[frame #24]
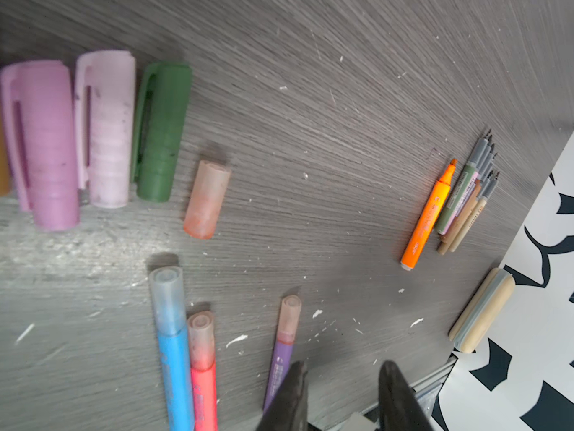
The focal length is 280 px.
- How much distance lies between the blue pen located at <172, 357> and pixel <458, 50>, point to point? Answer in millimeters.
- About 301 millimetres
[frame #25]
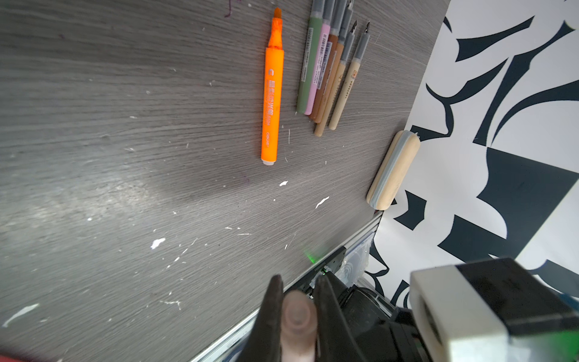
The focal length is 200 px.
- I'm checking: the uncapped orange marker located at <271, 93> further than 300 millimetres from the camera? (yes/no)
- No
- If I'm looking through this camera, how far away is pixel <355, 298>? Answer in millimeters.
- About 374 millimetres
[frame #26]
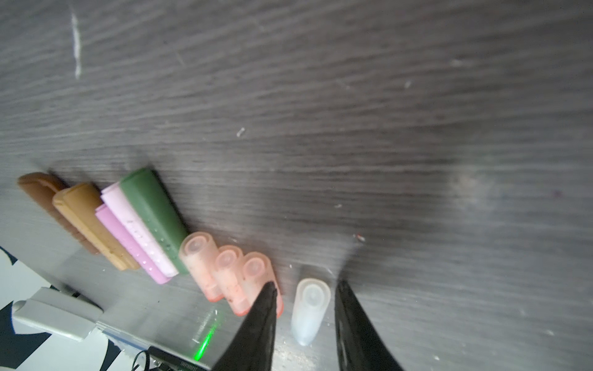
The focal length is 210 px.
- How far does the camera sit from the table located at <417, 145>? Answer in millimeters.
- About 52 millimetres
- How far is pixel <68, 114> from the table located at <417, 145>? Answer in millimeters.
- About 137 millimetres
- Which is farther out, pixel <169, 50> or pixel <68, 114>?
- Pixel <68, 114>
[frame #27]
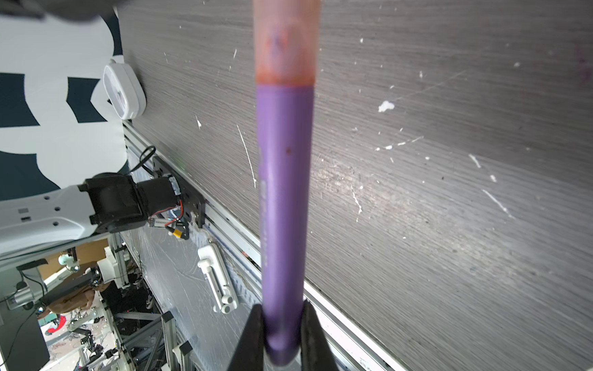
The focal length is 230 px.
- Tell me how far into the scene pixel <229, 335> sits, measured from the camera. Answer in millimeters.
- About 446 millimetres
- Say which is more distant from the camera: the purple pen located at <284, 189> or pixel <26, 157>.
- Pixel <26, 157>
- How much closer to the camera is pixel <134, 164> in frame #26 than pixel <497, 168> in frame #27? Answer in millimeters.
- 49 millimetres
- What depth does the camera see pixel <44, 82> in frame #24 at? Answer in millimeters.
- About 112 millimetres
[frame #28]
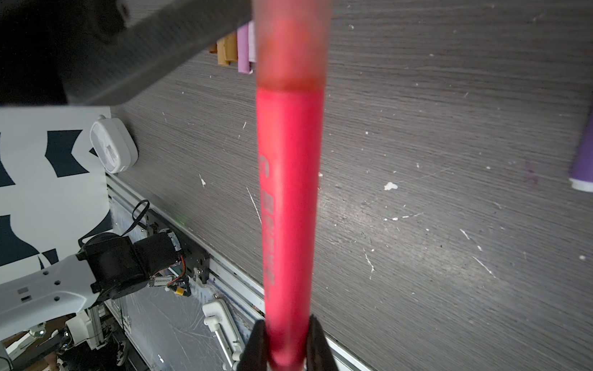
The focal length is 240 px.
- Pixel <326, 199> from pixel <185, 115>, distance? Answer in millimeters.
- About 255 millimetres
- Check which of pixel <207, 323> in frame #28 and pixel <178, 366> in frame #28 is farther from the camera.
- Pixel <178, 366> in frame #28
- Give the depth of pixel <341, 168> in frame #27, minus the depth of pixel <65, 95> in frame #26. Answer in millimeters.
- 126 millimetres
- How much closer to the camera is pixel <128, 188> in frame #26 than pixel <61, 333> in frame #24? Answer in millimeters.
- 78 millimetres
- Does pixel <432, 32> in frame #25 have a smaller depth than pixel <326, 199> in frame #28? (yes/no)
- No
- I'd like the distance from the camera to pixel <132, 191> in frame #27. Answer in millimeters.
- About 369 millimetres
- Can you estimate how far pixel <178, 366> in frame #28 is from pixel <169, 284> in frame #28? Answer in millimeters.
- About 336 millimetres
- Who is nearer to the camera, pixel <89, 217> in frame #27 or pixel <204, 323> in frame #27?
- Pixel <89, 217> in frame #27
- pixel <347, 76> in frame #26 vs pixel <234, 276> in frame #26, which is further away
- Pixel <234, 276> in frame #26
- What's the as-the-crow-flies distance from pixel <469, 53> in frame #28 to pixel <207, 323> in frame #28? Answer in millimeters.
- About 460 millimetres
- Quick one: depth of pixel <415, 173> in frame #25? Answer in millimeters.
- About 556 millimetres
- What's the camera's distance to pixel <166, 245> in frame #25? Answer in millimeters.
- About 176 millimetres
